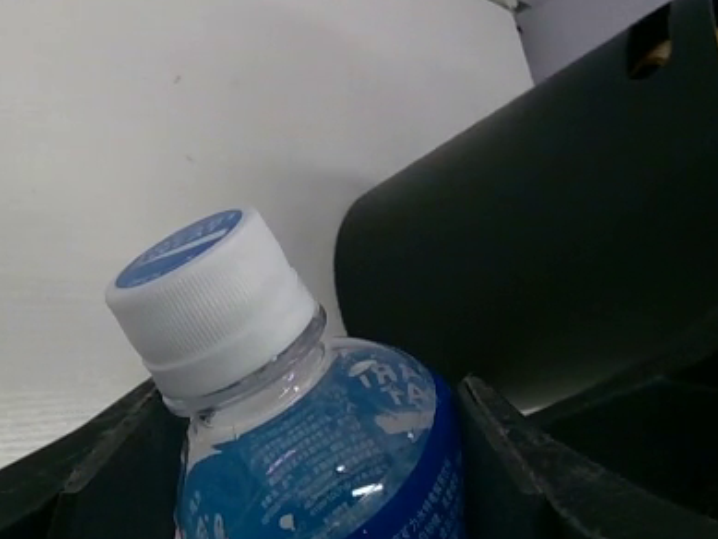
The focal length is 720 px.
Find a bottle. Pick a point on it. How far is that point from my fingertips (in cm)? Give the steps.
Where the fingertips would meet: at (323, 390), depth ~ 14.9 cm
Bottle: at (320, 504), depth ~ 11.2 cm
Forward = object depth - fingertip depth = 11.2 - 14.9 = -3.7 cm
Right of the fingertips ~ 0.1 cm
Down from the fingertips ~ 1.4 cm
Total distance = sqrt(forward**2 + right**2 + down**2) = sqrt((-3.7)**2 + 0.1**2 + 1.4**2) = 4.0 cm
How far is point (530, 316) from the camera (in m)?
0.371
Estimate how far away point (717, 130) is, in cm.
28.9
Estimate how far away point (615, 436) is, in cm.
19.9
